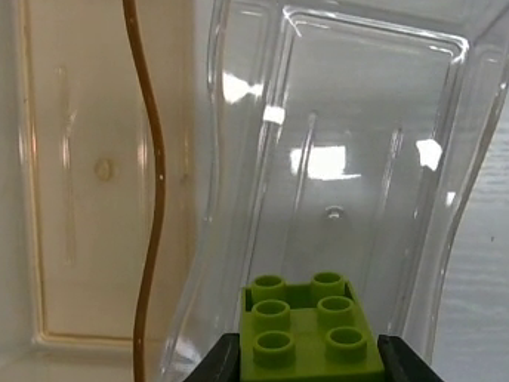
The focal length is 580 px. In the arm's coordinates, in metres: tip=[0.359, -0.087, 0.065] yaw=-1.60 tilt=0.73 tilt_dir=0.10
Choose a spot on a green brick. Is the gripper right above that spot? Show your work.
Green brick: at (311, 364)
Where the gripper would land: (313, 349)
Error right in the image: about 0.002 m
Error up in the image: about 0.004 m
Image right, in the arm's axes = (cos(yaw), sin(yaw)) = (cos(-1.60), sin(-1.60)) = (-0.029, -1.000)
Image up, in the arm's axes = (-sin(yaw), cos(yaw)) = (1.000, -0.029)
Move = error right * image right + error up * image up = 0.002 * (-0.029, -1.000) + 0.004 * (1.000, -0.029) = (0.004, -0.002) m
Goal = tip + move = (0.359, -0.087) + (0.004, -0.002) = (0.363, -0.089) m
Distance to move = sqrt(0.004^2 + (-0.002)^2) = 0.004 m
Lined up (within 0.02 m)? 0.004 < 0.02, so yes
